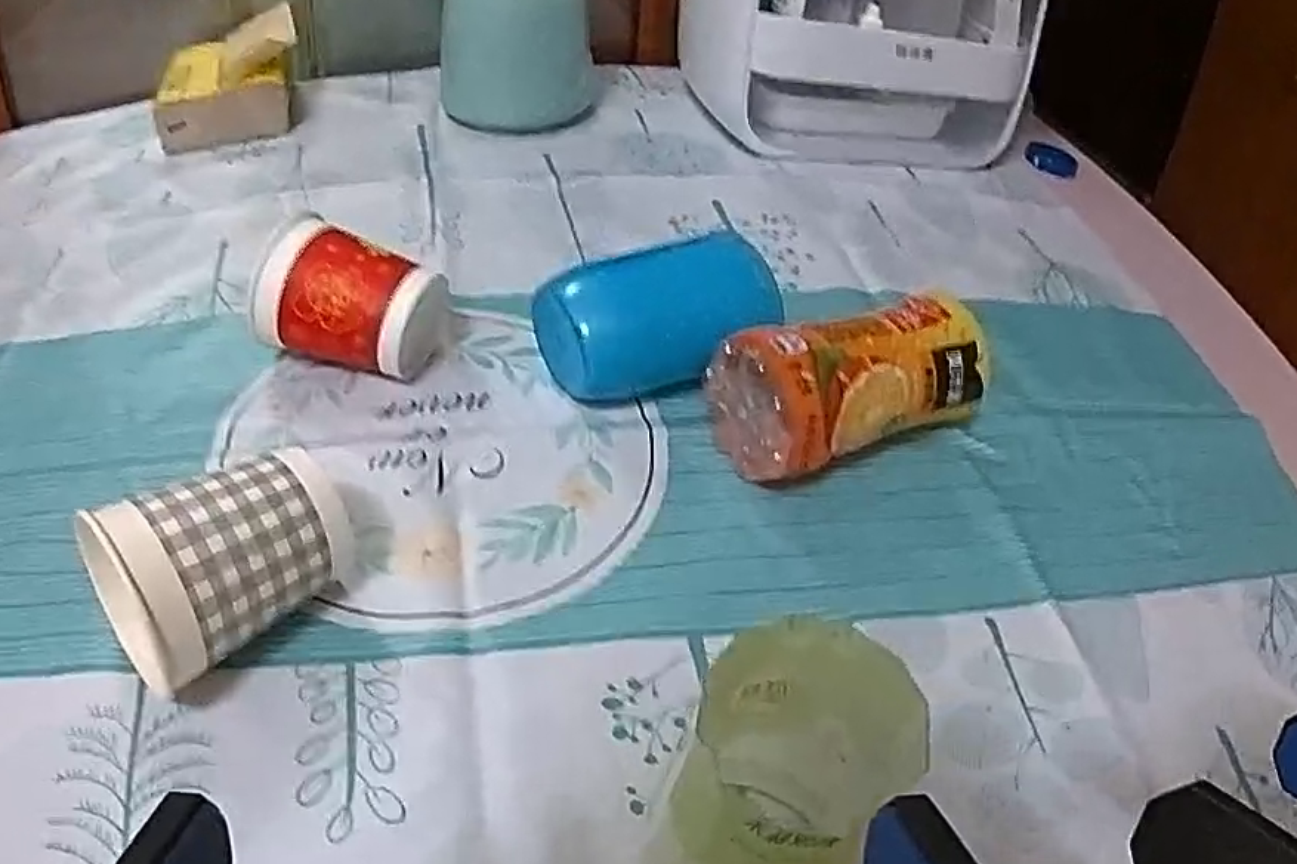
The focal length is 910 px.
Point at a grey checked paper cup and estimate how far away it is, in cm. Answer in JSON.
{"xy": [191, 567], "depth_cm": 27.9}
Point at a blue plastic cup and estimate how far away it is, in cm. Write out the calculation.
Location: (627, 326)
Endpoints: (641, 250), (675, 387)
Span in the image = sqrt((675 - 641)^2 + (387 - 250)^2) = 141 px
Physical span ≈ 6.5 cm
Distance from the camera = focal length * physical span / span in the image = 910 * 6.5 / 141 = 42.0 cm
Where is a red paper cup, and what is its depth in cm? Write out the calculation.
Location: (339, 299)
Endpoints: (331, 362), (371, 243)
Span in the image = sqrt((371 - 331)^2 + (362 - 243)^2) = 126 px
Physical span ≈ 5.8 cm
Distance from the camera = focal length * physical span / span in the image = 910 * 5.8 / 126 = 41.9 cm
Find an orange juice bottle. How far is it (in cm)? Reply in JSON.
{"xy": [791, 392], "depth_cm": 34.4}
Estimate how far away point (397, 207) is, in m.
0.537
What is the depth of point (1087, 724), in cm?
30.9
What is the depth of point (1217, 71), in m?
1.481
